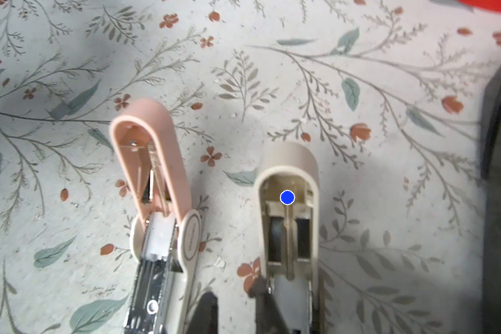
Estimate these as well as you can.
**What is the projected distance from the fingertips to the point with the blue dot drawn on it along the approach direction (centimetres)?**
2.5 cm

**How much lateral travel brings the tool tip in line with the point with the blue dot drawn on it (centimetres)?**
right by 1.9 cm

